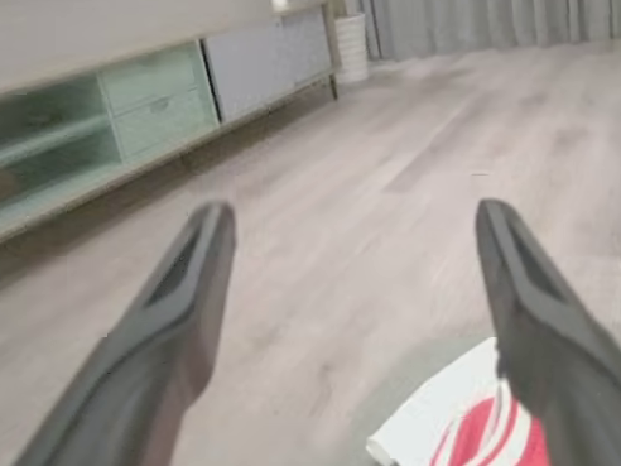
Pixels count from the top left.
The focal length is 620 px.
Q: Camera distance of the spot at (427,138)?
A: 87.9 inches
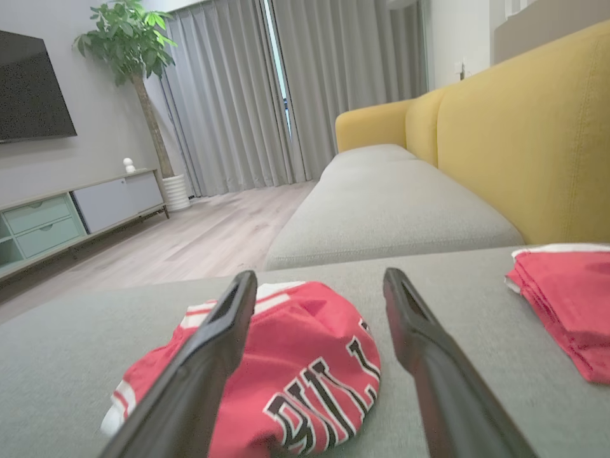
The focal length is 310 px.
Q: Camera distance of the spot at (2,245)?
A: 73.2 inches
